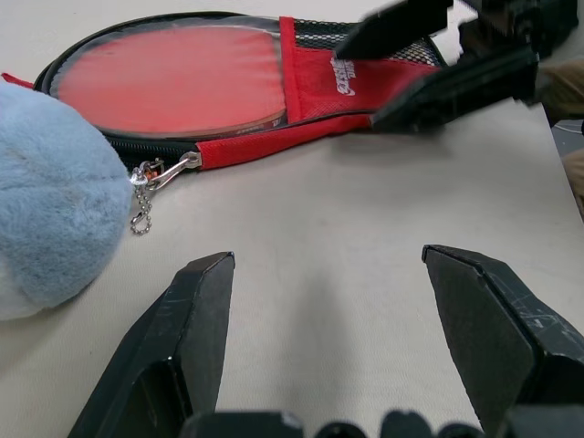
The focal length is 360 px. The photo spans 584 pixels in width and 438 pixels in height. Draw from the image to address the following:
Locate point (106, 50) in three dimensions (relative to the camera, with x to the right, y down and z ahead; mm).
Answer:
(-122, -112, 234)

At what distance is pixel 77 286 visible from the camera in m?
0.126

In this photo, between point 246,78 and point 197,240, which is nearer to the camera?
point 197,240

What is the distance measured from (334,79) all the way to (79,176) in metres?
0.163

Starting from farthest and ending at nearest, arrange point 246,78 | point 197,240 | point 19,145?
point 246,78, point 197,240, point 19,145

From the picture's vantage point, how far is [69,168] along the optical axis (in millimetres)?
111

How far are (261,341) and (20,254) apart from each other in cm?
8.2

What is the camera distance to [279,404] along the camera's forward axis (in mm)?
121

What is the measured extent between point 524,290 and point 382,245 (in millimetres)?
99

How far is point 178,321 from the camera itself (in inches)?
2.58

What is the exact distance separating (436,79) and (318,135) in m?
0.066

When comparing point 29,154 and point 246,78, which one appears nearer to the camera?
point 29,154

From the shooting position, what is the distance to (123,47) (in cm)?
23.9

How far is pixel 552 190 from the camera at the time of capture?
0.194m

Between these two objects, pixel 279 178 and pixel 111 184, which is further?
pixel 279 178

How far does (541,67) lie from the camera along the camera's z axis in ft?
0.584

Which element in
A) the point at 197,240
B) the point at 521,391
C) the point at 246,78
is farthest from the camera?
the point at 246,78

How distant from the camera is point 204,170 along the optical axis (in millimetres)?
185

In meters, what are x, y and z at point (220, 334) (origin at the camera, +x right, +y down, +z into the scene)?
(-0.017, 0.027, 0.084)

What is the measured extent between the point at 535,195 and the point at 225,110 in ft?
0.581

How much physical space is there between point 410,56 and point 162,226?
0.189 metres

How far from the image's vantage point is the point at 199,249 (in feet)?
0.509

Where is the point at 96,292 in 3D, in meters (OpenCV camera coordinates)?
(-0.075, 0.028, 0.137)
